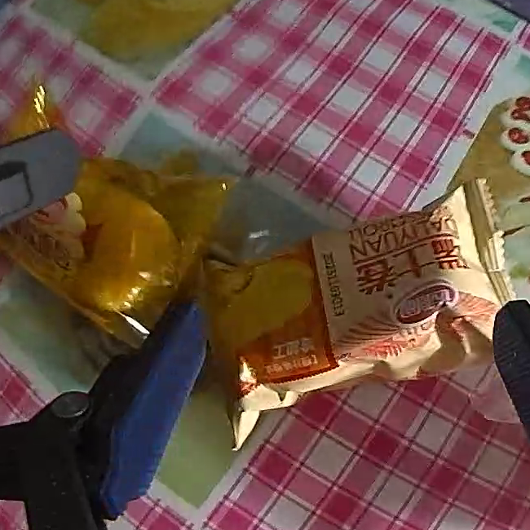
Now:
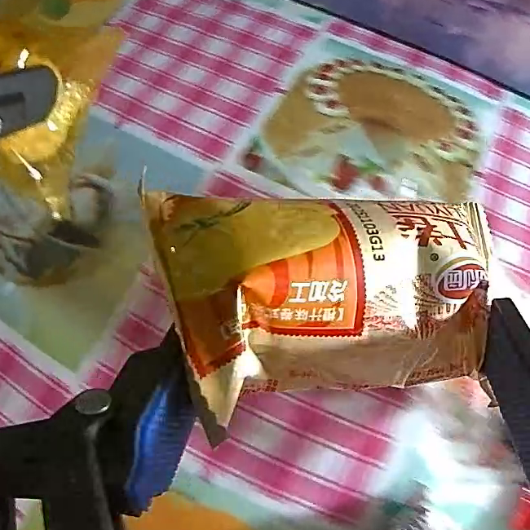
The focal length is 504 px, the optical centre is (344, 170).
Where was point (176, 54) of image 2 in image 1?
[323, 63]
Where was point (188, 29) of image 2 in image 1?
[338, 27]
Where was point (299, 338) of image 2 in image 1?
moved
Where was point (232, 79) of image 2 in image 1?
[401, 109]
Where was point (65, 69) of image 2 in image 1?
moved
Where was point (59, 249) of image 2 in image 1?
hidden
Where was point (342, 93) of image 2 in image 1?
out of view
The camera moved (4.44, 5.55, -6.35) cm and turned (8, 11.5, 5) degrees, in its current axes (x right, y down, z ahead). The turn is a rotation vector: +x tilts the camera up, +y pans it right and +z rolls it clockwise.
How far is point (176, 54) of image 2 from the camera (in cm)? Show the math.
Match in image 1: (323, 63)
Lens distortion: too large to triangulate
Depth ≈ 28.3 cm
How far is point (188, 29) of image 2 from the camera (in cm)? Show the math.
Match in image 1: (338, 27)
Lens distortion: too large to triangulate
Depth ≈ 29.6 cm
